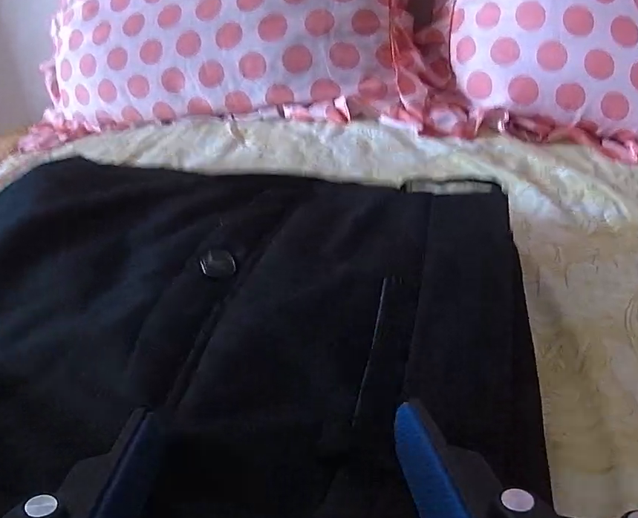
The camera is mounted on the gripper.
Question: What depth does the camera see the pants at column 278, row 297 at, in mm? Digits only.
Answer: 161

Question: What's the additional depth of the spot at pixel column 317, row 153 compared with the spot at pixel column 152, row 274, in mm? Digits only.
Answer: 170

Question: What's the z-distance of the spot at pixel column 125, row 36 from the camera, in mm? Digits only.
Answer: 426

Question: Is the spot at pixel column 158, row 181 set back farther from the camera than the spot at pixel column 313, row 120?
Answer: Nope.

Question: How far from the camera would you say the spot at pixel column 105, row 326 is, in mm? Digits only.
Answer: 159

